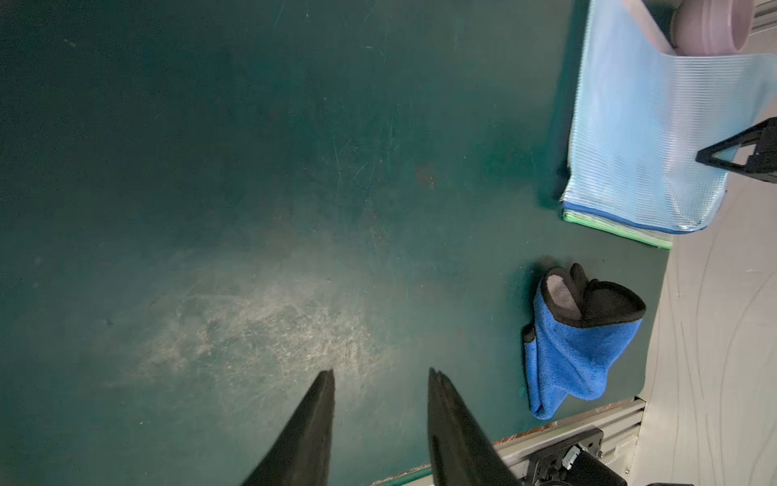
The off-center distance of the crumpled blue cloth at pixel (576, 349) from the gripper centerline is 20.1 cm right.
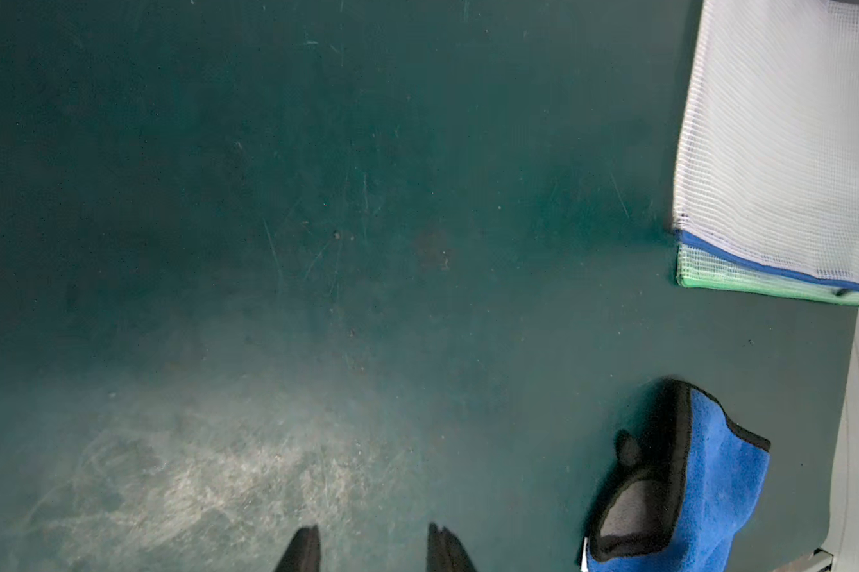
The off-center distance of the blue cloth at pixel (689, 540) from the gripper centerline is 19.8 cm right.
